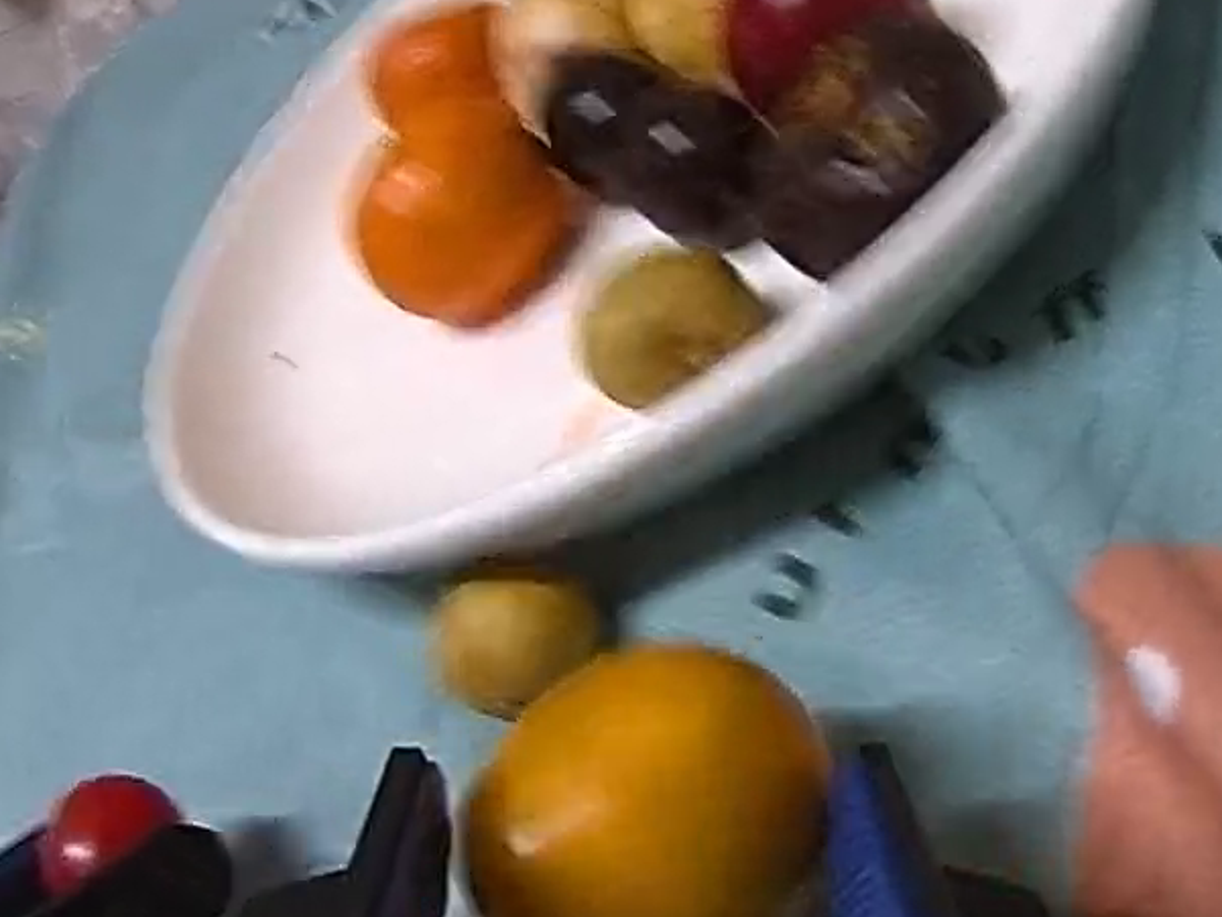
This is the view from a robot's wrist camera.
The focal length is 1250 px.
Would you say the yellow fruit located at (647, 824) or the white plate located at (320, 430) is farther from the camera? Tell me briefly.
The white plate is the more distant one.

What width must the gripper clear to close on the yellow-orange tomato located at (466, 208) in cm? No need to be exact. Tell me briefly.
About 4 centimetres.

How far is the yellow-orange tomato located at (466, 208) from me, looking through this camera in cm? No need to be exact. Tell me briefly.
24 centimetres, roughly.

